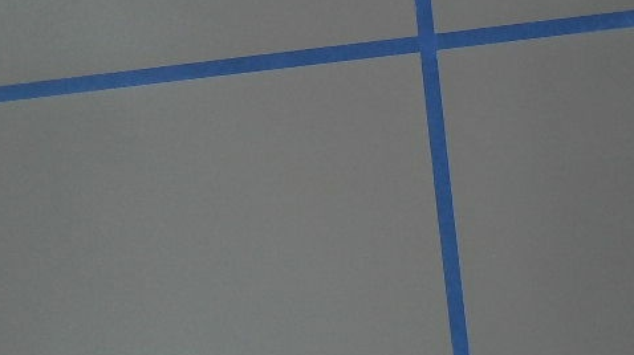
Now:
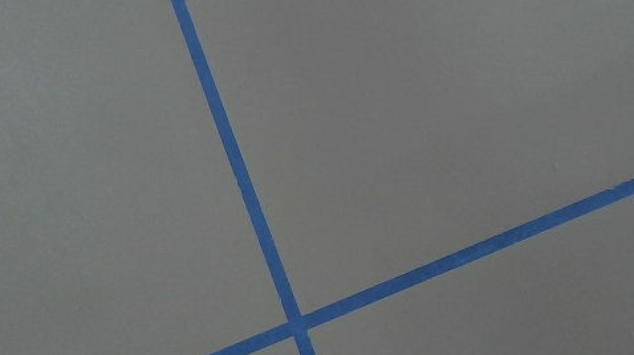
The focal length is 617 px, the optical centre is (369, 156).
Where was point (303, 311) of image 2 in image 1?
[437, 29]
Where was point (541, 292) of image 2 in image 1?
out of view
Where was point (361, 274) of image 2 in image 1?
[513, 6]
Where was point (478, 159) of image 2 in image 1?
out of view
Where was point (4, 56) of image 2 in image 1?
out of view
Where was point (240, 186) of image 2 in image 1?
out of view
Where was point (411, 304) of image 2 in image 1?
[560, 53]
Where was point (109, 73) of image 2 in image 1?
out of view
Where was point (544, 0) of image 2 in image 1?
out of view
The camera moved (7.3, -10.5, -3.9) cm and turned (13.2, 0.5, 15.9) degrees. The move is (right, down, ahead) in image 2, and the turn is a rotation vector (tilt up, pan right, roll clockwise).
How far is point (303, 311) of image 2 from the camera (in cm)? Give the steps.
In image 1: (437, 29)
Lens distortion: small
With the camera's turn undone = (437, 29) rotated by (-13.2, -0.5, -15.9) degrees = (413, 159)
Shift in y = 159 - 311 = -152 px
Pixels from centre = 159 - 156 = 3 px
Depth = (focal length × move down - pixels from centre × move ahead) / shift = (617 × (-10.5) - 3 × (-3.9)) / (-152) = (-6478.5 - (-11.7)) / (-152) = -6466.8 / (-152) = 42.5 cm
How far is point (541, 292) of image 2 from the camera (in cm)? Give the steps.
In image 1: out of view, so can't triangulate
Depth ≈ 41.2 cm
